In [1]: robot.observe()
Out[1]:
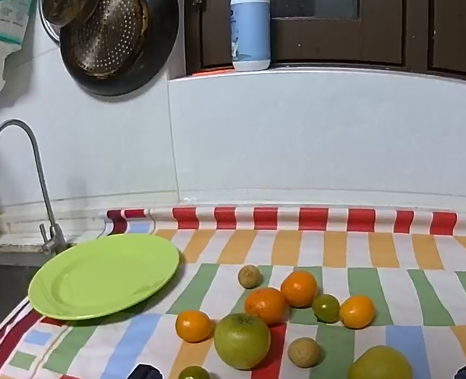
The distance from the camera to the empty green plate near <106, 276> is 17.8 in.
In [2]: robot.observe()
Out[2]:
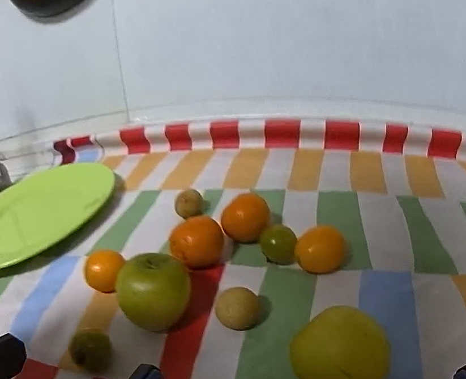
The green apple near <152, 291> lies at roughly 7.7 in from the camera.
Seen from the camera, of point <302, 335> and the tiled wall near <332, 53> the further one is the tiled wall near <332, 53>.
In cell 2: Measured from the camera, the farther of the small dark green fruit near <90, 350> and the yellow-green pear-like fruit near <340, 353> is the small dark green fruit.
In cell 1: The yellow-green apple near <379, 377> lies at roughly 8.1 in from the camera.
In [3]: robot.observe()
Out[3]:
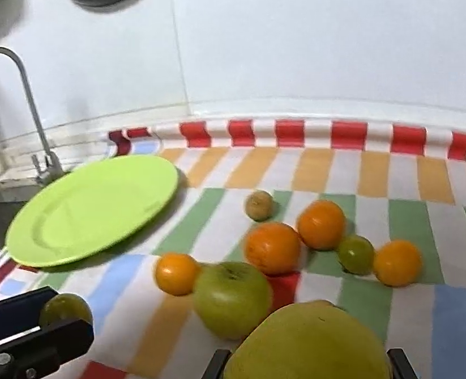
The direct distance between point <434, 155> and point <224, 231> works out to 10.9 in.
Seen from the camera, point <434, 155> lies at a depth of 15.1 in.
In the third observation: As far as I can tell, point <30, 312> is 5.8 in from the camera.
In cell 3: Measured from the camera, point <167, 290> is 9.9 in away.
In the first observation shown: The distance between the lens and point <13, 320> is 15.1 in.
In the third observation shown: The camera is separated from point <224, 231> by 12.5 in.
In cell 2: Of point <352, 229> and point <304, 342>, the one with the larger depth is point <352, 229>.
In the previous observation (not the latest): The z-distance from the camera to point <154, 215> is 13.4 in.
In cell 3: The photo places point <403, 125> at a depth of 15.1 in.
